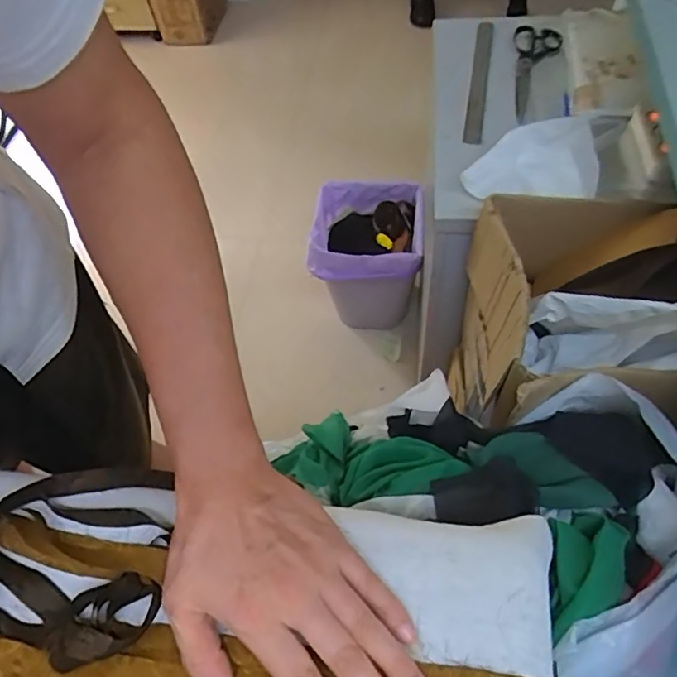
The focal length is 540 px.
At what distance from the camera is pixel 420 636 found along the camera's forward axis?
12.70 inches

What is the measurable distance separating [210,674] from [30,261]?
12.52 inches

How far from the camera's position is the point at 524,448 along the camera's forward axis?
1.728ft

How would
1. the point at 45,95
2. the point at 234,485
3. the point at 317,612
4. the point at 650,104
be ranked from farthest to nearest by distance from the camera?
the point at 650,104, the point at 234,485, the point at 317,612, the point at 45,95

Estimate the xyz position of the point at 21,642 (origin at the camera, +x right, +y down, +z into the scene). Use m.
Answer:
(-0.190, 0.182, 0.326)

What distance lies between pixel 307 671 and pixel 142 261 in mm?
245

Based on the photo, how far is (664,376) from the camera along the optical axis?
51.7cm

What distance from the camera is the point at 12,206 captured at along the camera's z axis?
0.398m

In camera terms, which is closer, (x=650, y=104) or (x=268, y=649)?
(x=268, y=649)

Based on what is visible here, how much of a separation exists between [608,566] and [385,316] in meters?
0.905

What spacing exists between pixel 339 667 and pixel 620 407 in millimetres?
379

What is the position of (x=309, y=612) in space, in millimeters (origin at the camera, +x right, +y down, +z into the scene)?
(-16, 151, 299)

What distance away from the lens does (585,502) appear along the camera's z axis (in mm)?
484

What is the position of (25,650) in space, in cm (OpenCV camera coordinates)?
(-18.6, 18.5, 32.4)

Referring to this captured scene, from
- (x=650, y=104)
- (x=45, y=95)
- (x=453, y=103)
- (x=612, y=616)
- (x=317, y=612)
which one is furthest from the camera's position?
(x=453, y=103)

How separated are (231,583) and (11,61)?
28.2 centimetres

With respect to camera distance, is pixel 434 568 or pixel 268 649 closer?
pixel 268 649

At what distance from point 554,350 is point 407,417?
190mm

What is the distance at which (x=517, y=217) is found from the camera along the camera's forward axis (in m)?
0.687

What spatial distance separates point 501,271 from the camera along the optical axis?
2.104 ft

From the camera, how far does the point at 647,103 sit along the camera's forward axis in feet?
2.606

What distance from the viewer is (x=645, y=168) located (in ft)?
2.426
